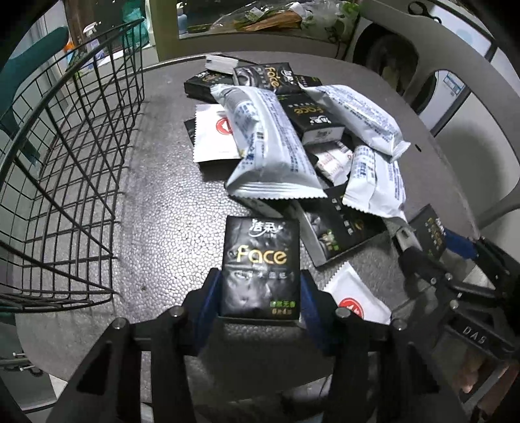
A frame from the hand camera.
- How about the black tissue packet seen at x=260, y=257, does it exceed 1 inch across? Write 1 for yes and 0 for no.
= 1
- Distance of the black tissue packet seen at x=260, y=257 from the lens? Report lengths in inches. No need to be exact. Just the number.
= 4
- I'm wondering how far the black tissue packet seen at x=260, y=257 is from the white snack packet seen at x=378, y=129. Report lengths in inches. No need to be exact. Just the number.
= 6
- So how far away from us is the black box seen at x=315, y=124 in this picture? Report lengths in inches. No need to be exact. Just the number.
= 5
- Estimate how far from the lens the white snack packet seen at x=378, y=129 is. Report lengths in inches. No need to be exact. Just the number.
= 5
